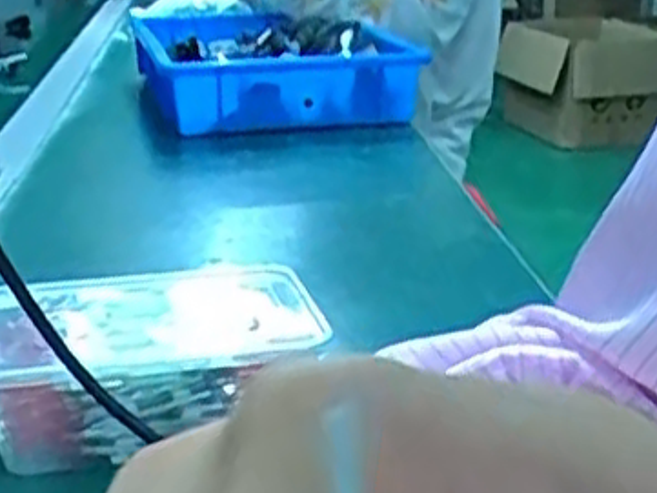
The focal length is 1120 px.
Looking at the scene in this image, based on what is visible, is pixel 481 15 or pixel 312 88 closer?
pixel 312 88

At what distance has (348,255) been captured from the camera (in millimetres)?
818

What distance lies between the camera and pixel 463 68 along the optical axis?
1633 mm

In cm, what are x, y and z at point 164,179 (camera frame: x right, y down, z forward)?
(-15.1, -6.2, 102.9)

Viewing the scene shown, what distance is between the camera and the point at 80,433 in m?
0.508

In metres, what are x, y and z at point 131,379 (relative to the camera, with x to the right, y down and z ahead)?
(-0.086, 0.058, 0.490)

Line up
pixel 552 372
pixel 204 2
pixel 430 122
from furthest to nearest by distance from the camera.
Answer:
pixel 204 2 > pixel 430 122 > pixel 552 372

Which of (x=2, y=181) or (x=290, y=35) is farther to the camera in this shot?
(x=290, y=35)

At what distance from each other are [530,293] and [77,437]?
37.2cm

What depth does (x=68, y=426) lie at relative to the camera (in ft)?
1.655

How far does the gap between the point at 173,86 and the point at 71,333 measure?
25.69 inches

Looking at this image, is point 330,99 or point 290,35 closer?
point 330,99

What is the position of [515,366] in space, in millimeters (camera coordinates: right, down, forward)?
(52, 33, 312)

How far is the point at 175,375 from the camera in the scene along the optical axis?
50.1 centimetres

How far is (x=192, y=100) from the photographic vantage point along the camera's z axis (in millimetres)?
1132

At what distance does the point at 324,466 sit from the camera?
101 millimetres

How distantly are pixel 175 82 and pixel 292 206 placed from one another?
270 millimetres

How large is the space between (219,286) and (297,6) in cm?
97.7

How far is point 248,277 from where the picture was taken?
60.7cm

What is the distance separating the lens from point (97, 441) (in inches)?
20.06

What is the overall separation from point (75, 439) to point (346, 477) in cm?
43.0

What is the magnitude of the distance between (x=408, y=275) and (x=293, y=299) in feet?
0.615

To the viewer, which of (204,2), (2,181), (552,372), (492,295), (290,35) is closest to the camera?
(552,372)
